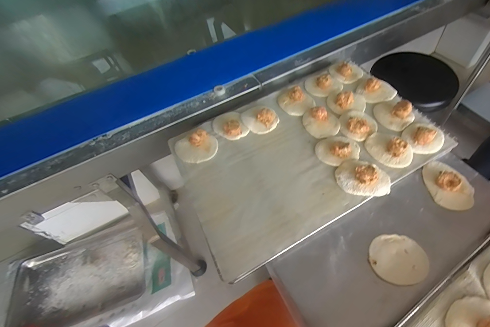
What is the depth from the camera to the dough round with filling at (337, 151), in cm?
57.7
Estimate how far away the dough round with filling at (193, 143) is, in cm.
60.2
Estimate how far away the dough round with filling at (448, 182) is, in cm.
53.3
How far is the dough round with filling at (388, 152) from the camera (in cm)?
56.9
